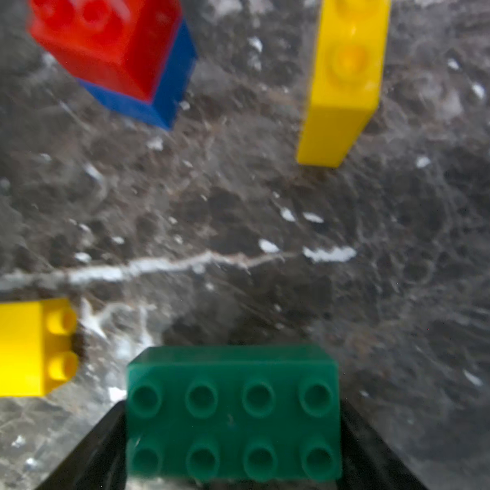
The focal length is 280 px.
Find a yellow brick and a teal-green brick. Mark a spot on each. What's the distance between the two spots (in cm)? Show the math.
Yellow brick: at (355, 21), depth ≈ 6.5 cm
Teal-green brick: at (232, 412), depth ≈ 7.7 cm
Difference in the image plane ≈ 9.7 cm
Depth difference = 7.7 - 6.5 = 1.2 cm
Total distance = √(difference in the image plane² + depth difference²) = √(9.7² + 1.2²) = 9.8 cm
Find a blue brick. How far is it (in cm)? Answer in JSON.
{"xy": [156, 113], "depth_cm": 10.0}
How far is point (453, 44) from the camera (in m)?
0.10
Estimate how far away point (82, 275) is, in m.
0.12
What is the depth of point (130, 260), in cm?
11.2
